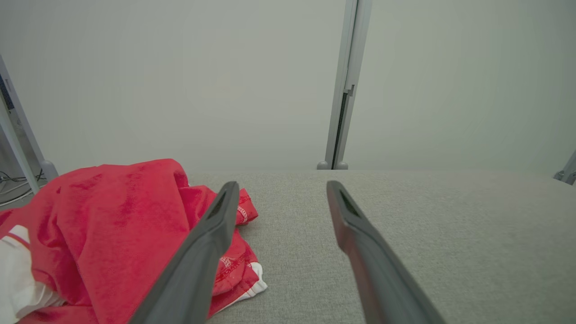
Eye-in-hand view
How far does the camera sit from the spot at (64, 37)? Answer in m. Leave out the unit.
0.540

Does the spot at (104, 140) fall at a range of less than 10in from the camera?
no

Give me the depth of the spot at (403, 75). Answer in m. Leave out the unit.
0.662

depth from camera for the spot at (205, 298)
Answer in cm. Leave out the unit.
6.6

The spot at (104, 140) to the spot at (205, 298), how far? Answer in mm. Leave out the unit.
841

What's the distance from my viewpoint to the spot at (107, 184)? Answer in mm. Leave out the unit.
222

